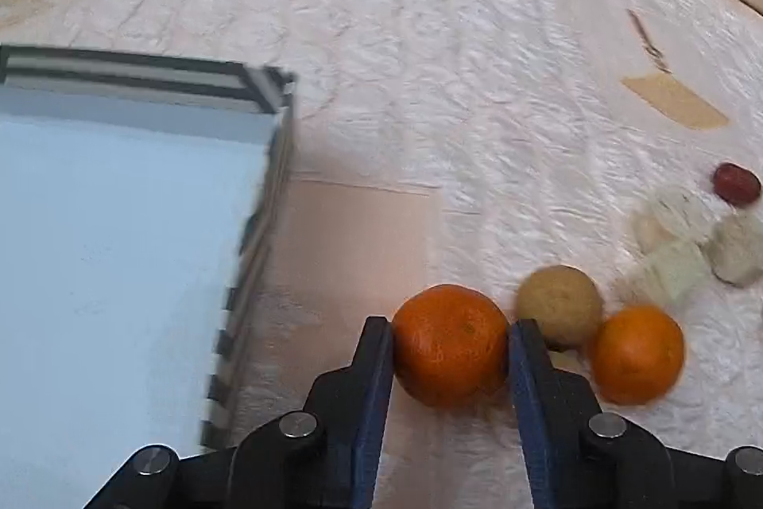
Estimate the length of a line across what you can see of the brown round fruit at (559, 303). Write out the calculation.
Actual size ≈ 2.7 cm
Endpoints: (528, 275), (594, 335)
Size in pixels = √((594 - 528)² + (335 - 275)²) = 89 px
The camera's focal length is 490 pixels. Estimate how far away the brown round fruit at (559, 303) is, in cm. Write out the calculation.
Distance from the camera = focal length × actual size / size in pixels = 490 × 2.7 / 89 = 14.9 cm
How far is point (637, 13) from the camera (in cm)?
29.4
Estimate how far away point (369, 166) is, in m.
0.175
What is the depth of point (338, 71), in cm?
19.6
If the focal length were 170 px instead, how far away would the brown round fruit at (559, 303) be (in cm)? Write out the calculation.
Distance from the camera = focal length × actual size / size in pixels = 170 × 2.7 / 89 = 5.2 cm
